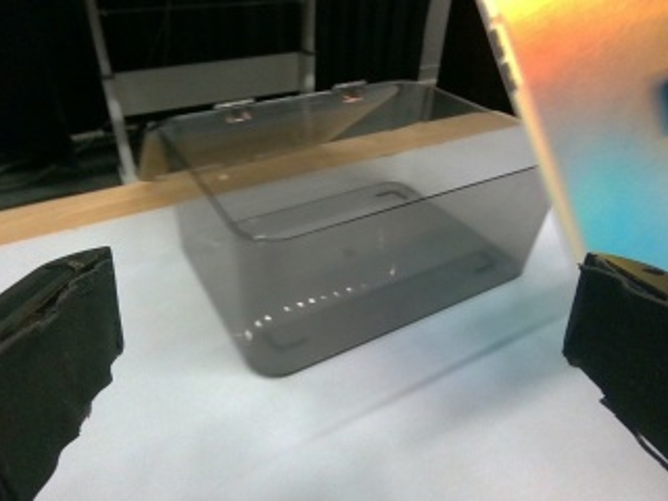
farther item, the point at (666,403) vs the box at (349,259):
The box at (349,259)
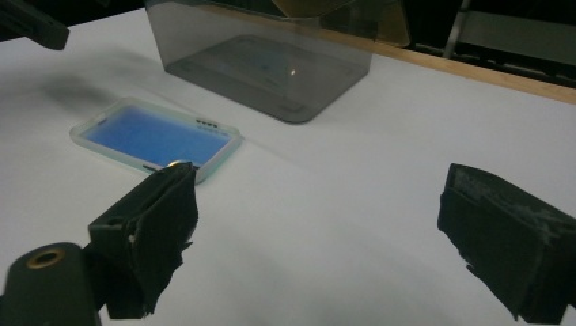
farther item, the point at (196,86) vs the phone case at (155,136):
The point at (196,86)
